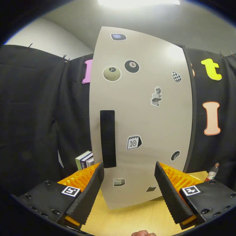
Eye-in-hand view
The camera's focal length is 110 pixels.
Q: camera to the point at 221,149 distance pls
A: Approx. 0.554 m
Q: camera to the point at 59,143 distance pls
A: Approx. 0.889 m
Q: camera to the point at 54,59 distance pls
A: Approx. 0.797 m
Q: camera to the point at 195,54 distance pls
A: Approx. 0.627 m
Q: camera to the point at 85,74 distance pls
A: Approx. 0.804 m
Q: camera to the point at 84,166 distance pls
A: Approx. 0.582 m
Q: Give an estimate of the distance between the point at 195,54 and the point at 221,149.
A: Approx. 1.023 m
